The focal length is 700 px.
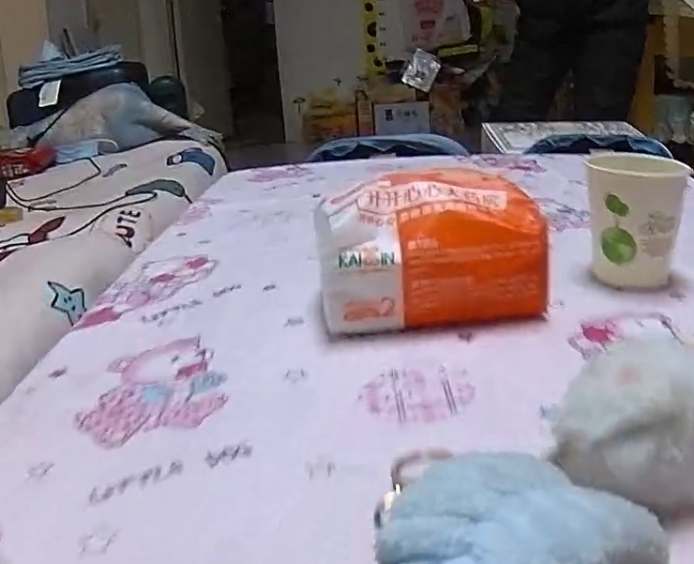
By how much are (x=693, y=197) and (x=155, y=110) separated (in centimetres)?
134.7

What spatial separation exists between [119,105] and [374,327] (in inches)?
58.39

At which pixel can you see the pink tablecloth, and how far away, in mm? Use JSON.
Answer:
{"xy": [236, 429], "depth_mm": 287}

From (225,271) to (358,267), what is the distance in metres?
0.17

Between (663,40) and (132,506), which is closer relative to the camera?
(132,506)

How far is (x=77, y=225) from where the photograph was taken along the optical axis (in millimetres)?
1080

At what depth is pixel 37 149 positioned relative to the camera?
62.19 inches

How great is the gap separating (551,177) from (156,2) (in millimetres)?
3606

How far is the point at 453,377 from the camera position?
31.0 cm

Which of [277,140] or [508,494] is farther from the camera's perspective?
[277,140]

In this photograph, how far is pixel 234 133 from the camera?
4482 mm

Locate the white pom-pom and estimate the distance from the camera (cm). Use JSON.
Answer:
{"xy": [644, 419], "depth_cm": 19.2}

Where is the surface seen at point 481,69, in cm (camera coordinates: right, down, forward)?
(70.0, -118.1, 367.9)

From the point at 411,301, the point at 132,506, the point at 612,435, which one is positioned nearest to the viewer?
the point at 612,435

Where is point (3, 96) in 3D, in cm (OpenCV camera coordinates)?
(-136.9, -79.9, 251.2)

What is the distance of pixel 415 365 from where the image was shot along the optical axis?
0.33m

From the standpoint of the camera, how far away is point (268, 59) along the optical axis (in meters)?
4.48

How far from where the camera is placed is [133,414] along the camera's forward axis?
0.31 m

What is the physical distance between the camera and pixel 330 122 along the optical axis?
3.81m
